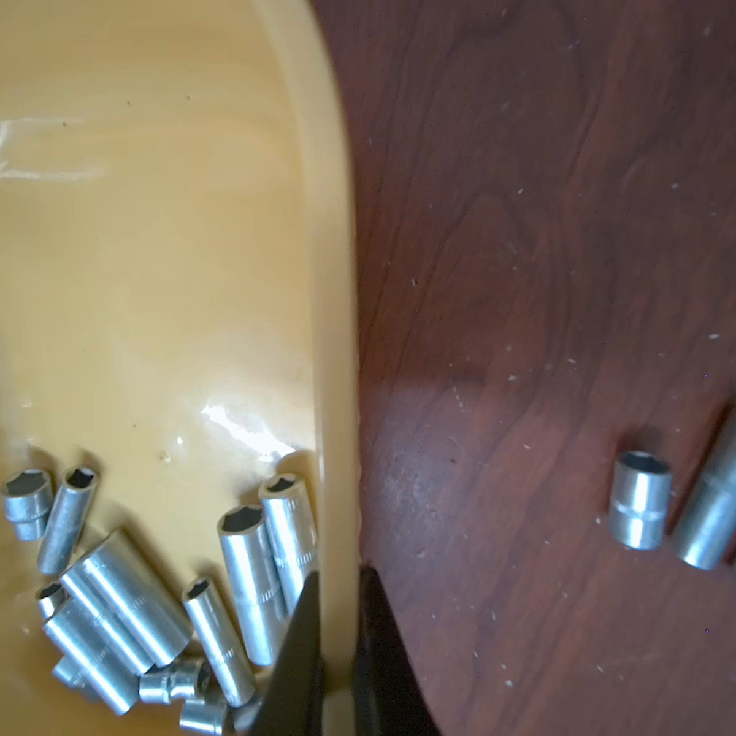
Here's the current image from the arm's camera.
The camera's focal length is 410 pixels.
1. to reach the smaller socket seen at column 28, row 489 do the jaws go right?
no
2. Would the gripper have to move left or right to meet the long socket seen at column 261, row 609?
left
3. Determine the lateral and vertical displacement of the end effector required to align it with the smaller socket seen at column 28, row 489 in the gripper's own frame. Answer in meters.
left 0.132m; down 0.031m
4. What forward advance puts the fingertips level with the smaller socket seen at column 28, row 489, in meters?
about 0.066m
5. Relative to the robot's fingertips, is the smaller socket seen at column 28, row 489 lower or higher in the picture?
higher
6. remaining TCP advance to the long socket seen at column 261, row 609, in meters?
about 0.031m
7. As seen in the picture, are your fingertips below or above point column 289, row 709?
above
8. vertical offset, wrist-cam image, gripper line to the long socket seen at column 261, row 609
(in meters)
down 0.050m
